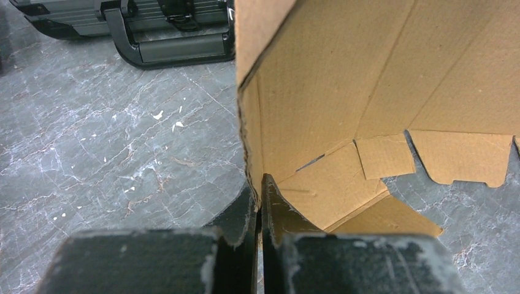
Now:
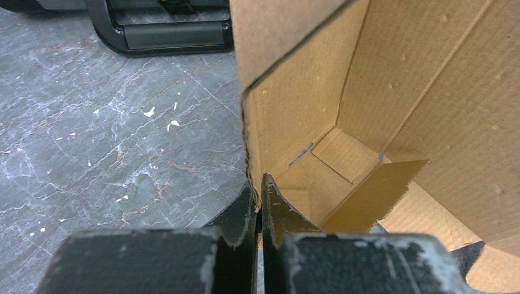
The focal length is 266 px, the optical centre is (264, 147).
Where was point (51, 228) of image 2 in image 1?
[70, 214]
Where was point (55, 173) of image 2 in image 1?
[77, 168]
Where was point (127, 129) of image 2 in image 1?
[138, 130]
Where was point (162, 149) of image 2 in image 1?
[166, 147]
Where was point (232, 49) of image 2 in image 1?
[233, 57]
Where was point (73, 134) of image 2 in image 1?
[94, 135]
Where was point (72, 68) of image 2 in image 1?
[98, 82]
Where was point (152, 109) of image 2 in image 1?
[161, 112]
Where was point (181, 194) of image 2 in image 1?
[180, 186]
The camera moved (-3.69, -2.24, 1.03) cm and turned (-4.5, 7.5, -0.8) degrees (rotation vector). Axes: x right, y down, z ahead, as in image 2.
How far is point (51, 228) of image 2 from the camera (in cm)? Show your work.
Match in image 1: (70, 214)
Lens distortion: small
Without the rotation = (70, 214) rotated by (4.5, -7.5, 0.8) degrees = (14, 195)
Disparity in x = 14 - 51 = -37 px
Pixels from centre = 14 - 264 = -250 px
Depth = (focal length * move right - pixels from centre * move ahead) / disparity = (266 * (-3.69) - (-250) * 1.03) / (-37) = (-981.54 - (-257.5)) / (-37) = -724.04 / (-37) = 19.6 cm
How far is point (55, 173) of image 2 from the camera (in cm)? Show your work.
Match in image 1: (77, 168)
Lens distortion: small
Without the rotation = (77, 168) rotated by (4.5, -7.5, 0.8) degrees = (20, 145)
Disparity in x = 20 - 55 = -35 px
Pixels from centre = 20 - 264 = -244 px
Depth = (focal length * move right - pixels from centre * move ahead) / disparity = (266 * (-3.69) - (-244) * 1.03) / (-35) = (-981.54 - (-251.32)) / (-35) = -730.22 / (-35) = 20.9 cm
